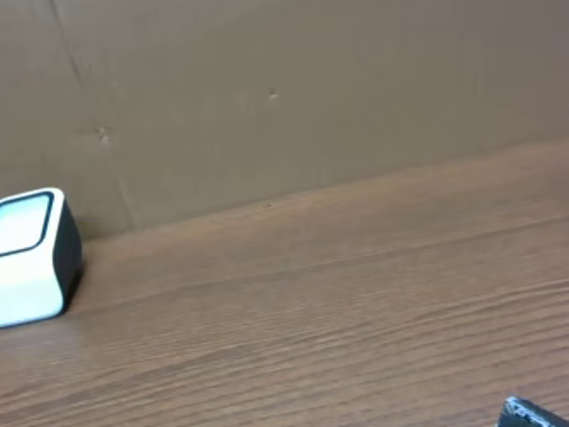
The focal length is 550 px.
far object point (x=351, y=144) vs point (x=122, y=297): point (x=351, y=144)
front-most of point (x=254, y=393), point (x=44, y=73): point (x=254, y=393)
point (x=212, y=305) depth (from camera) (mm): 460
